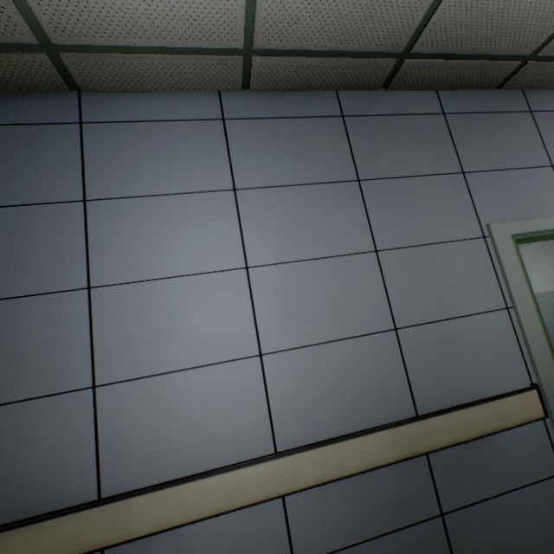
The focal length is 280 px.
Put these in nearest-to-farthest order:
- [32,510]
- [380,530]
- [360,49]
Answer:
[32,510] → [380,530] → [360,49]

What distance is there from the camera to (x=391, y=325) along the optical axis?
1646 millimetres

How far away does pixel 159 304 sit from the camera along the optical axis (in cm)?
146

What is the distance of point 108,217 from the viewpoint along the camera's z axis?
4.96ft

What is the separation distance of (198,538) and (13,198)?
192 cm

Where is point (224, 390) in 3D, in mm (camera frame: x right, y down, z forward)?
(-269, 585, 1423)

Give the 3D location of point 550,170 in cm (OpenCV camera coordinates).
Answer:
(210, -81, 212)

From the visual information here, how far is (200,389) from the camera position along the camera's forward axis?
141 cm

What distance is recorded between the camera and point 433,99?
2080 mm

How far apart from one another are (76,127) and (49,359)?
1.28 metres

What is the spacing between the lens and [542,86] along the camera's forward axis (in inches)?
89.2

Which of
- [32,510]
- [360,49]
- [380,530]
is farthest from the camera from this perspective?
[360,49]

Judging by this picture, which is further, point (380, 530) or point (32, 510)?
point (380, 530)

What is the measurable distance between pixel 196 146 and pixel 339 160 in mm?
919

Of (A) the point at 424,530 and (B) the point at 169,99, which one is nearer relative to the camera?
(A) the point at 424,530

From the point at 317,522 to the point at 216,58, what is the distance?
8.27ft

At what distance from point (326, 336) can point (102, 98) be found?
193 centimetres

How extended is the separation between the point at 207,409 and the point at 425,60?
2.53m

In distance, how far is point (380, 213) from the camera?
180 cm

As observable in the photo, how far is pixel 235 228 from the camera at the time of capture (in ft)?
5.30

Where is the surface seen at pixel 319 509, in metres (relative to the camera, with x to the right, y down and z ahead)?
(0.21, 1.16, 1.38)

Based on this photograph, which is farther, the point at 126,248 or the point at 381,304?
the point at 381,304

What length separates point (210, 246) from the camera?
1.57 metres
